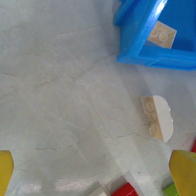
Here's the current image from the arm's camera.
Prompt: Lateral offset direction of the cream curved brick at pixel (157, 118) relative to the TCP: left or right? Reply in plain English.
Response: To line up with the cream curved brick at pixel (157, 118), the gripper must shift right.

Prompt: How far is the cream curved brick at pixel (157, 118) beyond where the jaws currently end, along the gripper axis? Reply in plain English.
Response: Ignoring sideways offset, the cream curved brick at pixel (157, 118) is ahead of the fingertips along the gripper's axis by 10.9 centimetres.

